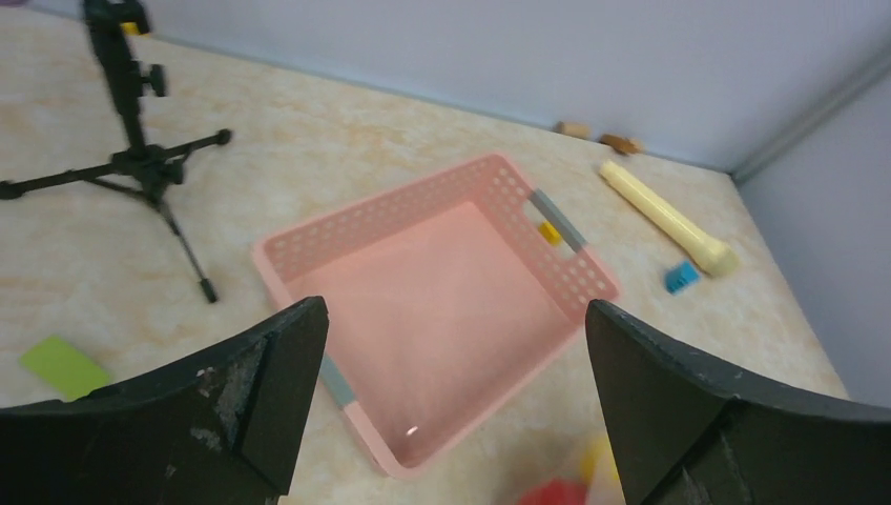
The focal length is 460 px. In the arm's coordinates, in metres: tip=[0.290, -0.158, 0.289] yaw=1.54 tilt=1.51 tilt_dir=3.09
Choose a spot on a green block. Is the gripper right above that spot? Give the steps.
Green block: pixel (54, 360)
Where the gripper would land: (326, 470)
Gap right in the picture ≈ -0.202 m
Gap up in the picture ≈ 0.054 m
Picture right, in the arm's axes = (cos(yaw), sin(yaw)) = (cos(1.54), sin(1.54)) = (0.031, 1.000)
Picture up, in the arm's axes = (-sin(yaw), cos(yaw)) = (-1.000, 0.031)
Move = gap right * picture right + gap up * picture up = -0.202 * (0.031, 1.000) + 0.054 * (-1.000, 0.031) = (-0.060, -0.200) m
Goal = tip + move = (0.290, -0.158) + (-0.060, -0.200) = (0.230, -0.358) m
Distance to move = sqrt((-0.060)^2 + (-0.200)^2) = 0.209 m
Lined up (within 0.02 m)? 0.209 >= 0.02, so no
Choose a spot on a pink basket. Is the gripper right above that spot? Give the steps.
Pink basket: pixel (447, 284)
Where the gripper would land: (326, 470)
Gap right in the picture ≈ 0.094 m
Gap up in the picture ≈ 0.189 m
Picture right, in the arm's axes = (cos(yaw), sin(yaw)) = (cos(1.54), sin(1.54)) = (0.031, 1.000)
Picture up, in the arm's axes = (-sin(yaw), cos(yaw)) = (-1.000, 0.031)
Move = gap right * picture right + gap up * picture up = 0.094 * (0.031, 1.000) + 0.189 * (-1.000, 0.031) = (-0.186, 0.100) m
Goal = tip + move = (0.290, -0.158) + (-0.186, 0.100) = (0.104, -0.058) m
Distance to move = sqrt((-0.186)^2 + 0.100^2) = 0.211 m
Lined up (within 0.02 m)? 0.211 >= 0.02, so no
